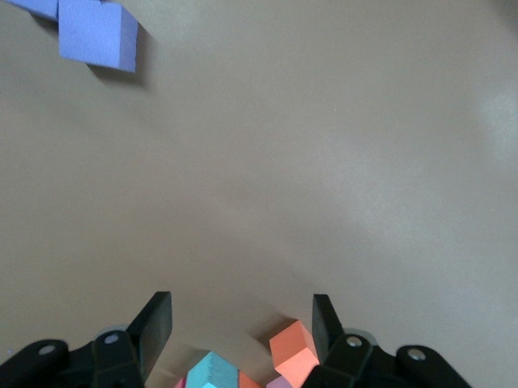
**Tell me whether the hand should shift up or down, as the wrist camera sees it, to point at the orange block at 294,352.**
down

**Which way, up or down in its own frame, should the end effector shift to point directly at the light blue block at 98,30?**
up

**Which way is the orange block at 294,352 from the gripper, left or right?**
right

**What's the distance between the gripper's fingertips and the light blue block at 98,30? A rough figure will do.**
314 mm

